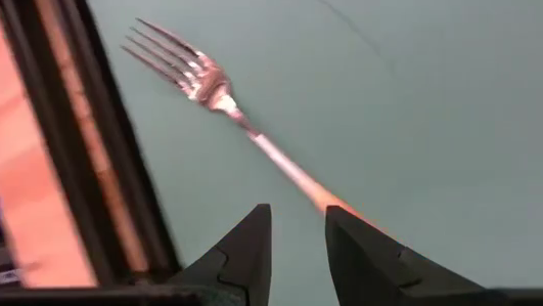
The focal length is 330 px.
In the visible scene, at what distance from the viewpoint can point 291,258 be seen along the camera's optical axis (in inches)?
7.49

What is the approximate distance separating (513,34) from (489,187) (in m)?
0.068

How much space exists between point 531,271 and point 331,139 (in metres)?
0.110

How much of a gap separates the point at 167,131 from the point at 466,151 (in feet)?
0.548

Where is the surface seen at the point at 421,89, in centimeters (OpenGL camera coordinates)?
(7.1, 3.0, -15.8)

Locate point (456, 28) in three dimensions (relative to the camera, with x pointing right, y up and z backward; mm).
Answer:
(83, 56, -150)

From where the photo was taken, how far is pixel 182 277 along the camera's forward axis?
6.1 centimetres

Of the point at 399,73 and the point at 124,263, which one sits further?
the point at 124,263

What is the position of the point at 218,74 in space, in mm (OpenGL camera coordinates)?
(-31, 45, -191)

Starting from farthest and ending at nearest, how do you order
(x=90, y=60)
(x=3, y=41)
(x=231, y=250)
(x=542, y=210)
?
1. (x=3, y=41)
2. (x=90, y=60)
3. (x=542, y=210)
4. (x=231, y=250)

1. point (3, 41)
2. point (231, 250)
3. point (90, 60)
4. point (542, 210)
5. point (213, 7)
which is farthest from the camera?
point (3, 41)

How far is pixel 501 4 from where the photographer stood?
0.143m

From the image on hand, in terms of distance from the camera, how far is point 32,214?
255 mm

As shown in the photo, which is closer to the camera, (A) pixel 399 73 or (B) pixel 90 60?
(A) pixel 399 73

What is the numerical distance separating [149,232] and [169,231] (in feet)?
0.042

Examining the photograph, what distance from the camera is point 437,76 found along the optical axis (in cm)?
15.5

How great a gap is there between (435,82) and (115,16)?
7.66 inches

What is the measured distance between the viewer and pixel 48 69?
9.02 inches

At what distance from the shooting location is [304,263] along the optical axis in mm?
188

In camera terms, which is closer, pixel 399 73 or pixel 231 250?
pixel 231 250

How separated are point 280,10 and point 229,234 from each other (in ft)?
0.446

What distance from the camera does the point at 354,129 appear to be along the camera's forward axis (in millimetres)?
171

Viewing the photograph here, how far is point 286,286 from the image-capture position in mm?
193
